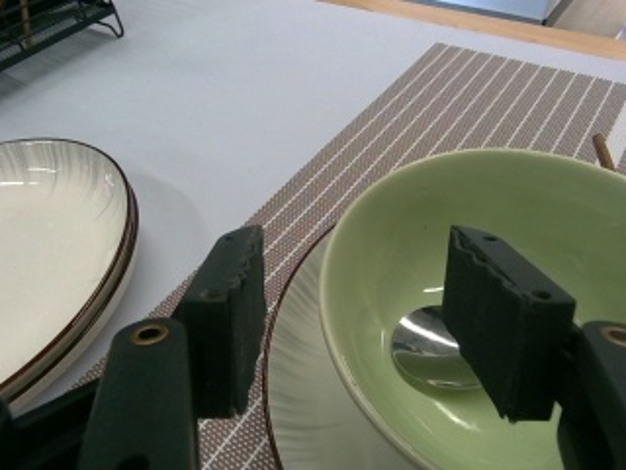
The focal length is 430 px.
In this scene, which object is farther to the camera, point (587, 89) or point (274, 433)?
point (587, 89)

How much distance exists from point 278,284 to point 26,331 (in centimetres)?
12.3

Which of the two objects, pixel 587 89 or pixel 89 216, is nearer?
pixel 89 216

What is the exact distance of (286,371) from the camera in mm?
160

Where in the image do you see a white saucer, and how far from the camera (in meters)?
(296,390), 0.158 meters

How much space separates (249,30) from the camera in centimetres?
41.9

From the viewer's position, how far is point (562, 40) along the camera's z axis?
0.381 metres

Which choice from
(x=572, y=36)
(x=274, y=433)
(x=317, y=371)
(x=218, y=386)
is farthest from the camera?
(x=572, y=36)

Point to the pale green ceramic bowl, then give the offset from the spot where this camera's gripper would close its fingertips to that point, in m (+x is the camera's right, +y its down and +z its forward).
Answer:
(605,239), offset (0.095, -0.004, 0.038)

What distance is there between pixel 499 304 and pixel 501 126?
241mm

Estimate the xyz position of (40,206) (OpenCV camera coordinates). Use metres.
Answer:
(-0.165, -0.017, 0.257)

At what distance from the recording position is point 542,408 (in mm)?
74

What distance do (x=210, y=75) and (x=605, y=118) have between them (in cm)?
30.4

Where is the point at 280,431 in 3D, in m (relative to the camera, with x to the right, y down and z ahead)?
(-0.011, 0.067, 0.144)

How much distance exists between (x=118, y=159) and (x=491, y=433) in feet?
0.928

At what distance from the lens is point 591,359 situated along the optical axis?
6.2 cm

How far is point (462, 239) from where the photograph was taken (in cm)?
9.7

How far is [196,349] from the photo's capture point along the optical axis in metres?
0.074

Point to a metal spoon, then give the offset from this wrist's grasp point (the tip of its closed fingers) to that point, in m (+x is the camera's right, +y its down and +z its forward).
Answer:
[423, 347], offset (0.032, 0.037, 0.050)

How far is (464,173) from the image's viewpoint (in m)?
0.163
